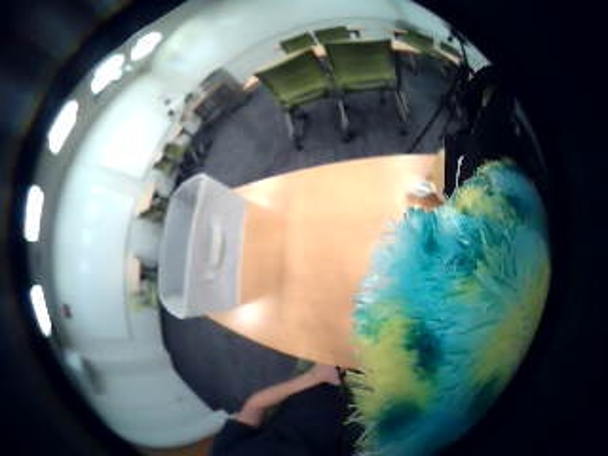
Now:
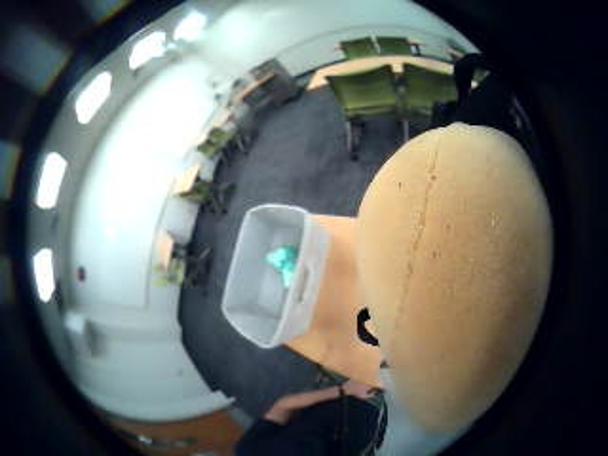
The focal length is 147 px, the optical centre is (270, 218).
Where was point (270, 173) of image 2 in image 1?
[225, 178]
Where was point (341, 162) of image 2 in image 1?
[287, 154]
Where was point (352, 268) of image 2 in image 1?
[270, 227]
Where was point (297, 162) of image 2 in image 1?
[248, 162]
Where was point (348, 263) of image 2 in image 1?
[265, 223]
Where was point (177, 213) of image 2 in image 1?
[143, 235]
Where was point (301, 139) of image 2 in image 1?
[250, 141]
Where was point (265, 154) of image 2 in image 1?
[218, 162]
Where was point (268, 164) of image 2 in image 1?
[222, 170]
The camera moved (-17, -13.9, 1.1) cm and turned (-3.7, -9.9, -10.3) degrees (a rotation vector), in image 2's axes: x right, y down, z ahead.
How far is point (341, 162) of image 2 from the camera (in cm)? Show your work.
Same point in image 1: (287, 154)
Lens distortion: too large to triangulate
Depth ≈ 138.3 cm
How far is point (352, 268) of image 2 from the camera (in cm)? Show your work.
Same point in image 1: (270, 227)
Lens distortion: too large to triangulate
Depth ≈ 37.3 cm
